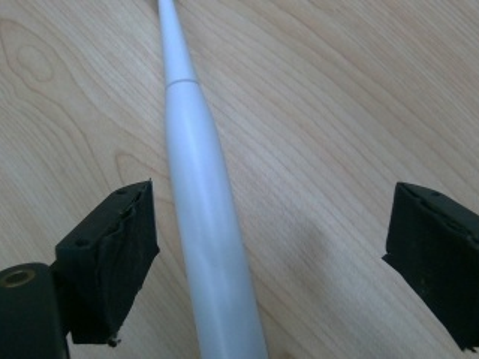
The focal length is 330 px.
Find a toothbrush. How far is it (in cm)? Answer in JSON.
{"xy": [219, 274], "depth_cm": 12.6}
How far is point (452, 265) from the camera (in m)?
0.072
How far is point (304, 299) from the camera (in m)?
0.143
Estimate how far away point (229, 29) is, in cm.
17.1
